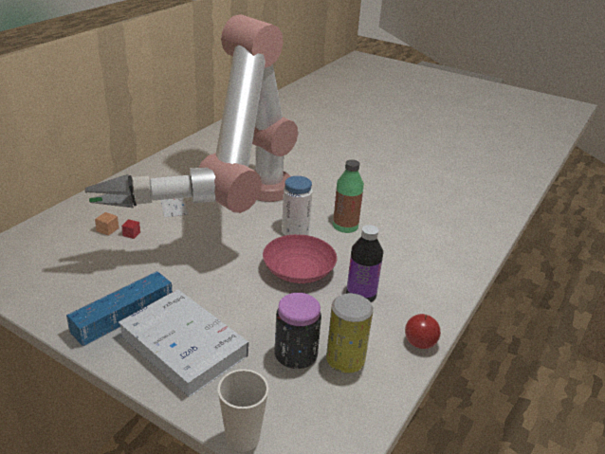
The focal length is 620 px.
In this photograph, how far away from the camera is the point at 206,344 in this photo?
1013mm

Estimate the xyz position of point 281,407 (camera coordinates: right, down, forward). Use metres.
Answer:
(-0.033, 0.279, 0.959)

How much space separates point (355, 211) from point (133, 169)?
0.60 meters

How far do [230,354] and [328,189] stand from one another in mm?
637

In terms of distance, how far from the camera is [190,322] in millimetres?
1054

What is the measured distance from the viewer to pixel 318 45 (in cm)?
220.8

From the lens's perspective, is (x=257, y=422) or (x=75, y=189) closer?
(x=257, y=422)

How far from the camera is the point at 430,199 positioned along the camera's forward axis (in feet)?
4.98

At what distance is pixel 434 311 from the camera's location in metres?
1.17

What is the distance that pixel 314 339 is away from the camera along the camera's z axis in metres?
1.00

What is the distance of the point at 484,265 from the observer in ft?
4.27

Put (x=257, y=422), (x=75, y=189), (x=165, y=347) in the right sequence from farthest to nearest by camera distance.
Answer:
(x=75, y=189) → (x=165, y=347) → (x=257, y=422)

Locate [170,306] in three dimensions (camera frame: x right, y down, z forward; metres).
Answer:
(-0.235, 0.141, 1.085)

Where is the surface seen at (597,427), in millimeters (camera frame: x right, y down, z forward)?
(967, 658, 2084)

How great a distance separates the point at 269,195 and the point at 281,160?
87 millimetres

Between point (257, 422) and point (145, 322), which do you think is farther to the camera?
point (145, 322)

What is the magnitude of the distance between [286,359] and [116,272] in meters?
0.41

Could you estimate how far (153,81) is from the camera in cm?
154.0

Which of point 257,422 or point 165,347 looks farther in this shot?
point 165,347

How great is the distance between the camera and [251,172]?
1140 mm

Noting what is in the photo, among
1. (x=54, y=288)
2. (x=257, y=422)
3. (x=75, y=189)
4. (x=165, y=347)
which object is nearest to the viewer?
(x=257, y=422)

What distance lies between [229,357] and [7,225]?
0.64m

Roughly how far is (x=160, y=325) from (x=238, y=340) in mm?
138
